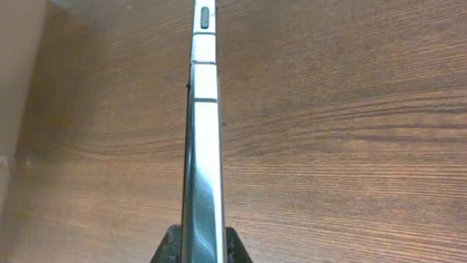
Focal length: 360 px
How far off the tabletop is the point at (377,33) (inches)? roughly 0.0 in
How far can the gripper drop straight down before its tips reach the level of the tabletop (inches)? roughly 8.7 in
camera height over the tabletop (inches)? roughly 11.6 in
